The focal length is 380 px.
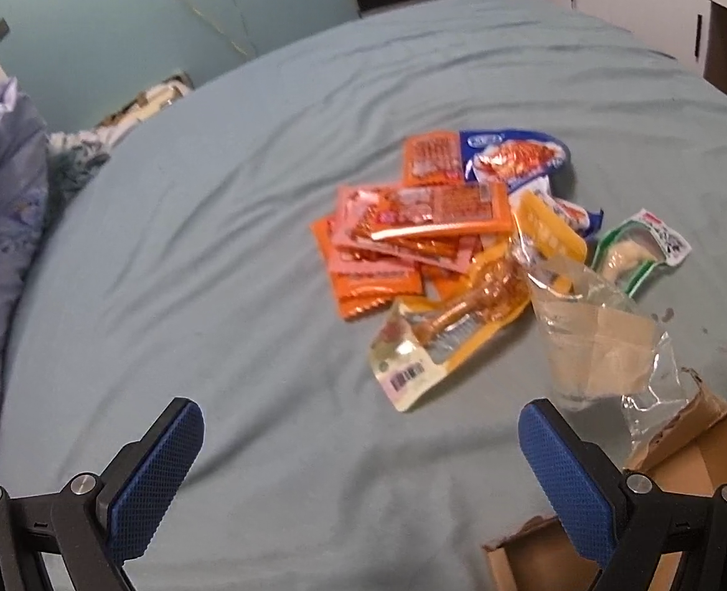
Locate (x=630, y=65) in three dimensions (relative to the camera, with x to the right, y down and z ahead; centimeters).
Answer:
(41.7, -35.5, 40.8)

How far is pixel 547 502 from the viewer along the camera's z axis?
186 millimetres

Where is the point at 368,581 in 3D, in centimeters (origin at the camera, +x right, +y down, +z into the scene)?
(0.3, 17.2, 18.5)

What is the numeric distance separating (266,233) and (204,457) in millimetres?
225

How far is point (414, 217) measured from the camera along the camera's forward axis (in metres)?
0.297

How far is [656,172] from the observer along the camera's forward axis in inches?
11.53

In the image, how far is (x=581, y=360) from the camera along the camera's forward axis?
154mm

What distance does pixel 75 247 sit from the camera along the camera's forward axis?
52.2 centimetres

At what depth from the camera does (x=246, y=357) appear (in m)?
0.300

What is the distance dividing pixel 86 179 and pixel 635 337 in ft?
3.275

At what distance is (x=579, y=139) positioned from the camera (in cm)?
34.4

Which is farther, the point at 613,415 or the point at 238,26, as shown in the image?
the point at 238,26

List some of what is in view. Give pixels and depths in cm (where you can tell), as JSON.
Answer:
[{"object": "blue bag", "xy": [516, 155], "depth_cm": 30.2}, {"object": "crumpled clear plastic wrapper", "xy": [597, 345]}, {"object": "bed", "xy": [243, 177], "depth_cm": 45.9}, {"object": "yellow vacuum pack", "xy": [454, 332], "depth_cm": 26.5}]

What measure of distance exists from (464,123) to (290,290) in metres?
0.277

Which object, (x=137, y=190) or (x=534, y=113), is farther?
(x=137, y=190)

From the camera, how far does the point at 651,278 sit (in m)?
0.242

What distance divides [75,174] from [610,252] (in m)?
1.008

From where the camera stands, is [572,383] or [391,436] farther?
[391,436]
